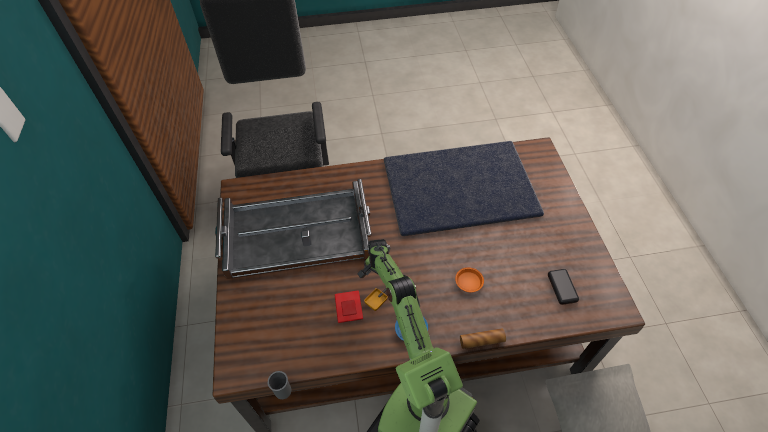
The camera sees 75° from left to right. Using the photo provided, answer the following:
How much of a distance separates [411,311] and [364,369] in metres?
0.520

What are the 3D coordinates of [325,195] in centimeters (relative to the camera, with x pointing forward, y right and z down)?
(253.4, -29.3, -10.3)

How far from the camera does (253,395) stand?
2055 mm

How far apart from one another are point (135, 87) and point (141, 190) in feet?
1.792

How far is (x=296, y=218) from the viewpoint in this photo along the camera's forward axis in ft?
8.174

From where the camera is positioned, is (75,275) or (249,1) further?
(249,1)

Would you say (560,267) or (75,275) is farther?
(560,267)

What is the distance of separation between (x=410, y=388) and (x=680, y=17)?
3.171m

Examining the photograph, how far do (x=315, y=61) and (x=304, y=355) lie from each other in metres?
3.087

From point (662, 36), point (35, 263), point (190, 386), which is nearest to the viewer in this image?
point (35, 263)

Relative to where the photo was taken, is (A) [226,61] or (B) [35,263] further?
(A) [226,61]

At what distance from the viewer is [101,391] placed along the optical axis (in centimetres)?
204.0

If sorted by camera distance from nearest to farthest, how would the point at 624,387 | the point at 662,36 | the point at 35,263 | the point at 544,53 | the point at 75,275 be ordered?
the point at 35,263 < the point at 75,275 < the point at 624,387 < the point at 662,36 < the point at 544,53

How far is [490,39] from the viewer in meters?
4.628

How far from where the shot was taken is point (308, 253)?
2.368 meters

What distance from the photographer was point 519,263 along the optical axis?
233.6cm

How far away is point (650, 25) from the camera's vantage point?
3469 millimetres

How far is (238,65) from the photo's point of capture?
285.8cm

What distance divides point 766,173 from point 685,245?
2.301 feet

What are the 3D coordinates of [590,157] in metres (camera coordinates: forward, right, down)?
(3.732, 1.524, -0.432)

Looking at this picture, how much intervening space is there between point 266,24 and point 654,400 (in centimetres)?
286.7

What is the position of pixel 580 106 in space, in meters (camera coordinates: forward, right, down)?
(4.067, 1.581, -0.881)

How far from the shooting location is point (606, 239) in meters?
3.295
